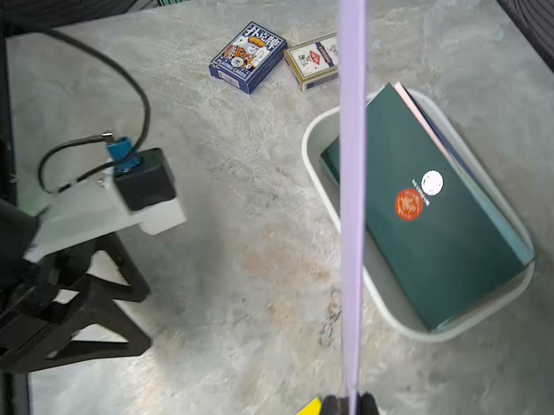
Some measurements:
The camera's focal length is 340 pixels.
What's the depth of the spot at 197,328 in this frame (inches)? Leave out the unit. 14.1
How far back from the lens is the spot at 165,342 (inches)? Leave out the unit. 14.1
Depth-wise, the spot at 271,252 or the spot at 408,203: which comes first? spot at 408,203
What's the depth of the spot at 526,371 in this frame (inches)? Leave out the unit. 11.4
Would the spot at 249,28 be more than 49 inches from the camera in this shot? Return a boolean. False
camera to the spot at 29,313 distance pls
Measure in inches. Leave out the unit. 9.5
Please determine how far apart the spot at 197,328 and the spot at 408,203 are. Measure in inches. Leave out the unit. 9.6
